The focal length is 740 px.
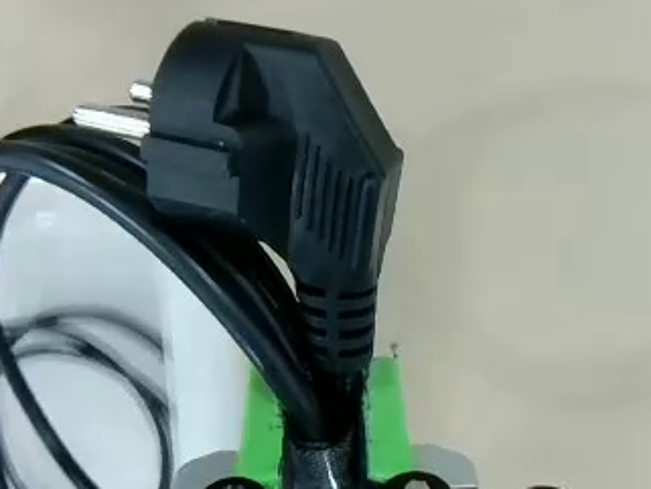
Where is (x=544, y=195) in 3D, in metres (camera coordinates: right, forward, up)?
(0.101, 0.328, 0.023)

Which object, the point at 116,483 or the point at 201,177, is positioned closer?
the point at 201,177

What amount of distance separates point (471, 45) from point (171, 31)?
5.70 inches

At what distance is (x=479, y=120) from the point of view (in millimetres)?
327

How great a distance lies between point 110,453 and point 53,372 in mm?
57

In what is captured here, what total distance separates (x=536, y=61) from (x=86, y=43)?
0.223 m

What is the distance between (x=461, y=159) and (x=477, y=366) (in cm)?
10.2

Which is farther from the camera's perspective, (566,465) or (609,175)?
(566,465)

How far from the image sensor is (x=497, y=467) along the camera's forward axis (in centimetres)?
36.3

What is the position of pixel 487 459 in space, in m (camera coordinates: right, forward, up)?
(0.084, 0.363, -0.111)

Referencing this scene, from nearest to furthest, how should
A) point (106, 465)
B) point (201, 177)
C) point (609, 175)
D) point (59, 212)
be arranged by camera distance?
point (201, 177), point (609, 175), point (59, 212), point (106, 465)

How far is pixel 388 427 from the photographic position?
0.126 m

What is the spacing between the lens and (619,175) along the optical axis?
31.9cm

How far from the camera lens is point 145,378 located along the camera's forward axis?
37.8 cm

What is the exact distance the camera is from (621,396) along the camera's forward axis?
341 millimetres

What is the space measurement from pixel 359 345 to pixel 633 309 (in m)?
0.242

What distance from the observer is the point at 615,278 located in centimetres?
32.9

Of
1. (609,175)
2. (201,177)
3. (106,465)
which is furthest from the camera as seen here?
(106,465)

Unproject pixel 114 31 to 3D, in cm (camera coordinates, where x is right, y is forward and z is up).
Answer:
(-10.7, 35.4, 10.9)

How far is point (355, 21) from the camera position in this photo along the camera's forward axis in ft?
1.079

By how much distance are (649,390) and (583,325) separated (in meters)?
0.050

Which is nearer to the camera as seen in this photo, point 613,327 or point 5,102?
point 613,327

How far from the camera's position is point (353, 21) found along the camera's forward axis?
32.9 cm
